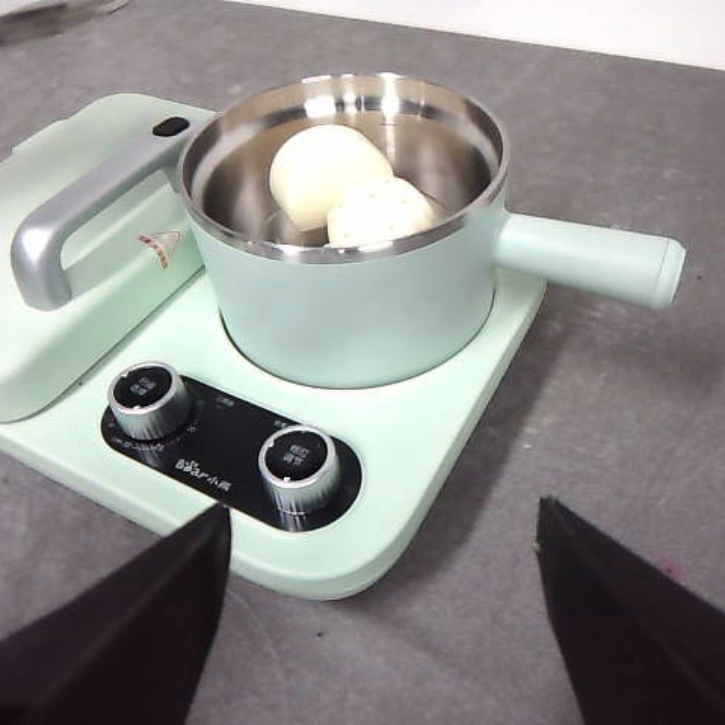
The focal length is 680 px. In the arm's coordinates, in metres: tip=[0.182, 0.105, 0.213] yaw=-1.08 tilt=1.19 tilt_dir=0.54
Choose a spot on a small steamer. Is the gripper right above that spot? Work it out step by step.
Small steamer: pixel (354, 287)
Spot straight below the gripper: below the image
Gap right in the image ≈ -0.021 m
Gap up in the image ≈ 0.158 m
Image right, in the arm's axes = (cos(yaw), sin(yaw)) = (cos(-1.08), sin(-1.08)) = (0.471, -0.882)
Image up, in the arm's axes = (-sin(yaw), cos(yaw)) = (0.882, 0.471)
Move = gap right × image right + gap up × image up = -0.021 × (0.471, -0.882) + 0.158 × (0.882, 0.471) = (0.129, 0.093) m
Goal = tip + move = (0.182, 0.105) + (0.129, 0.093) = (0.311, 0.198) m
Length of the move = √(0.129² + 0.093²) = 0.159 m
Lined up (within 0.02 m)? 0.159 ≥ 0.02, so no
